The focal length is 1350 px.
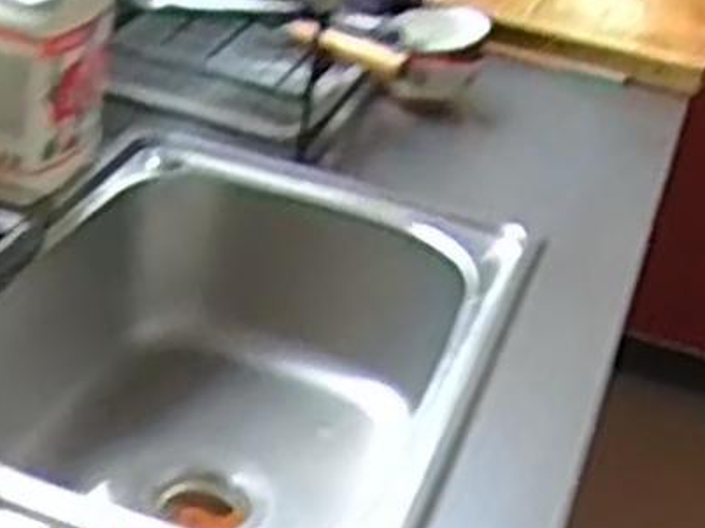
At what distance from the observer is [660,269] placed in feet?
5.960

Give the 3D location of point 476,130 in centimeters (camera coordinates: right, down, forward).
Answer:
(11.7, -12.7, 133.9)

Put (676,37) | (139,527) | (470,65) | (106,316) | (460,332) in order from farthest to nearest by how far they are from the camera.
(676,37) > (470,65) > (106,316) > (460,332) > (139,527)

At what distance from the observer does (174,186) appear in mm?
1159

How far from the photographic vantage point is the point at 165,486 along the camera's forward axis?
1108 millimetres

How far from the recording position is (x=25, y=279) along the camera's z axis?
3.301 ft

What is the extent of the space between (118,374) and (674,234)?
0.871 meters

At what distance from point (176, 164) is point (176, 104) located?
0.381 ft

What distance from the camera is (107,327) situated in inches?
45.55

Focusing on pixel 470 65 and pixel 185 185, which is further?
pixel 470 65

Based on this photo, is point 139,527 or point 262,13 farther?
point 262,13

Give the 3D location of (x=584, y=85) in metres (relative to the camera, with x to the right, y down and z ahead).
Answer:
(0.221, -0.170, 1.358)

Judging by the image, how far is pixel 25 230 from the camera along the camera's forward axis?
1006 mm

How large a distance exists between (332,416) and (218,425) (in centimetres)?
10.0

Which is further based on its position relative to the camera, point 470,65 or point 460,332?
point 470,65

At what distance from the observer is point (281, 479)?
1130 millimetres

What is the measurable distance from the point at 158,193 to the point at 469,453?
1.334 feet

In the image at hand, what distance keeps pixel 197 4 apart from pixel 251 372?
0.330m

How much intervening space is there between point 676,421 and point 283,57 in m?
0.988

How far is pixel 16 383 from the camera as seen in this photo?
98.8cm

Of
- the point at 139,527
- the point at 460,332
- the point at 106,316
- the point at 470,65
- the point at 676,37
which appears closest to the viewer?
the point at 139,527

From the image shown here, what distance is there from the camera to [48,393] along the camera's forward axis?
1.063m

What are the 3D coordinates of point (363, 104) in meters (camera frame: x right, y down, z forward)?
(0.009, -0.149, 1.294)
